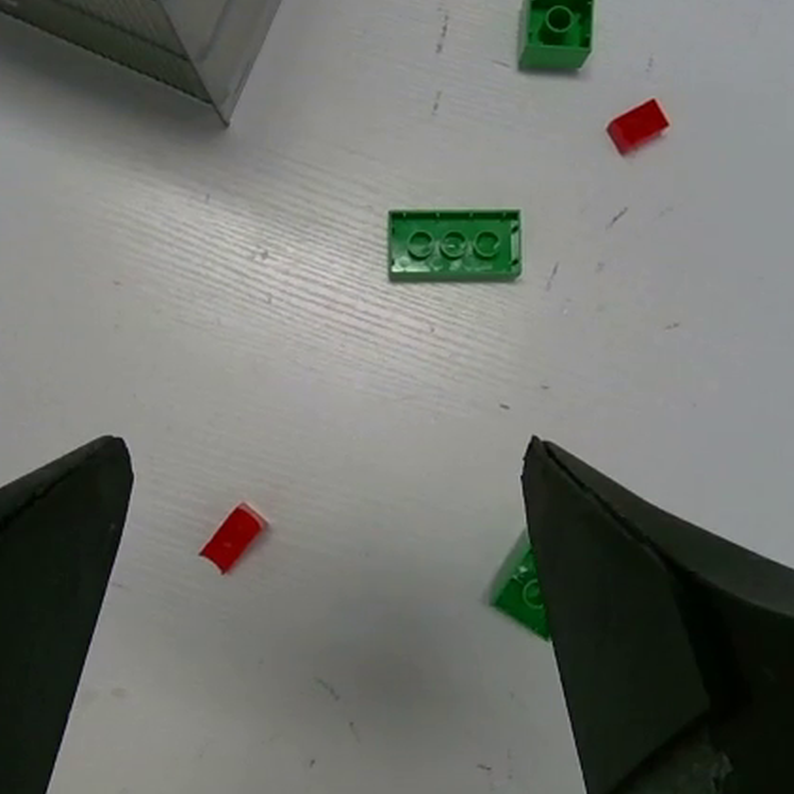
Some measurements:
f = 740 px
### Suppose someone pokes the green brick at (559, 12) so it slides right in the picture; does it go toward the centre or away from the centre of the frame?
away from the centre

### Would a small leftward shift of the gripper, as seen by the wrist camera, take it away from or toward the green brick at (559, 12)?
away from

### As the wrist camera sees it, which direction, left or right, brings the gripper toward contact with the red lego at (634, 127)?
right

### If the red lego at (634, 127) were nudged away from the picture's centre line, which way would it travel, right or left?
right

